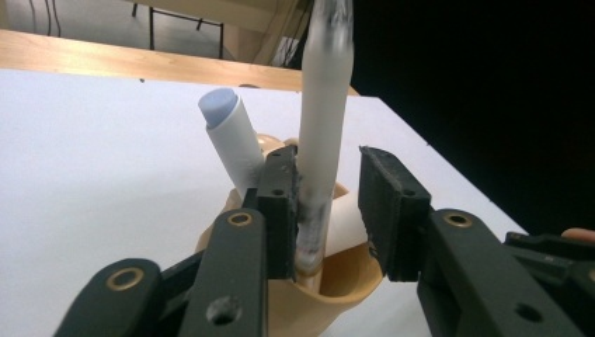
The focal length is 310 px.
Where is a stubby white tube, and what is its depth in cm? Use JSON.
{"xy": [233, 145], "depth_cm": 8.6}
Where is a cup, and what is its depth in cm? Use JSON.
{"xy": [337, 288], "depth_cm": 16.0}
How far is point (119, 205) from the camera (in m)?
0.190
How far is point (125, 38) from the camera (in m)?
1.603
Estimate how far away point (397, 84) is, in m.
1.247
